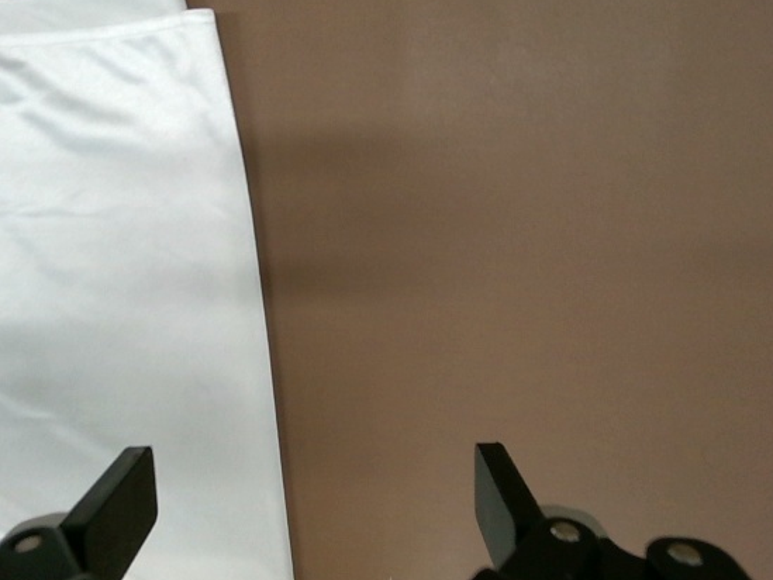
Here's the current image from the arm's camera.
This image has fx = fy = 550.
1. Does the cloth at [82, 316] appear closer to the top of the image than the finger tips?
Yes
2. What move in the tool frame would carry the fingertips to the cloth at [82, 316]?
Left: 8.9 inches; down: 1.3 inches; forward: 12.5 inches
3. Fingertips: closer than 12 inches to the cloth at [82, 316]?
No
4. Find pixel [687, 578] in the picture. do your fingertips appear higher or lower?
Higher
